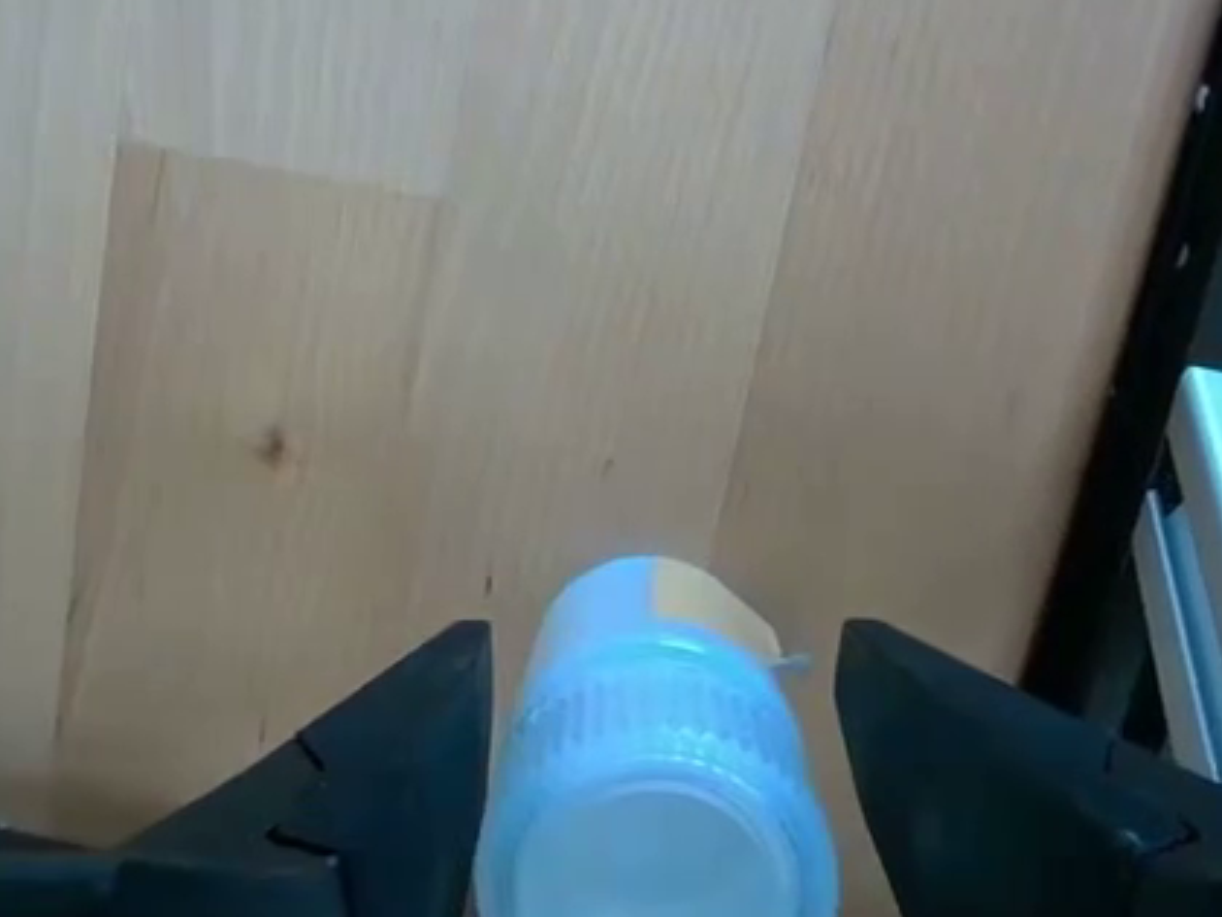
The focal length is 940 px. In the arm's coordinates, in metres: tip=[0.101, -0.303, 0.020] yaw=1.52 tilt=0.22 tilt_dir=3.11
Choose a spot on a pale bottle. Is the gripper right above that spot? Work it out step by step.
Pale bottle: pixel (653, 787)
Where the gripper would land: (660, 667)
Gap right in the picture ≈ -0.003 m
Gap up in the picture ≈ 0.000 m
Picture right, in the arm's axes = (cos(yaw), sin(yaw)) = (cos(1.52), sin(1.52)) = (0.051, 0.999)
Picture up, in the arm's axes = (-sin(yaw), cos(yaw)) = (-0.999, 0.051)
Move = gap right × picture right + gap up × picture up = -0.003 × (0.051, 0.999) + 0.000 × (-0.999, 0.051) = (0.000, -0.003) m
Goal = tip + move = (0.101, -0.303) + (0.000, -0.003) = (0.101, -0.306) m
Distance to move = √(0.000² + (-0.003)²) = 0.003 m
Lined up (within 0.02 m)? 0.003 < 0.02, so yes
